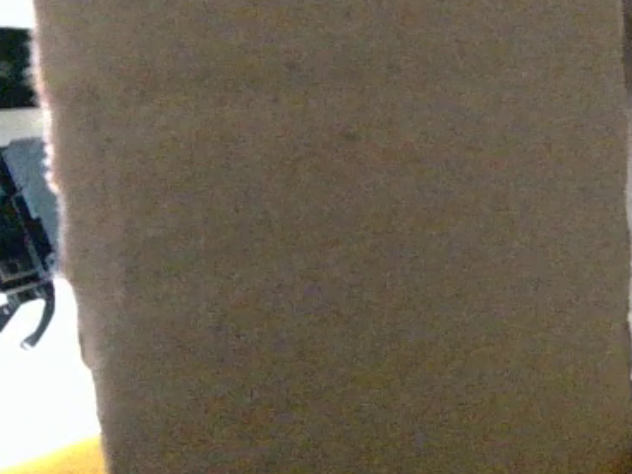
By my estimate, the paper box near (332, 143) is 0.061 metres from the camera.
By my estimate, point (299, 112) is 0.060 metres from the camera.
Comparing how far point (486, 164) and point (14, 134) are from the camera, the nearer is point (486, 164).
From the paper box near (332, 143) to point (486, 164) it is 0.015 metres.
From where the picture was taken, point (469, 335) is about 0.065 metres away.
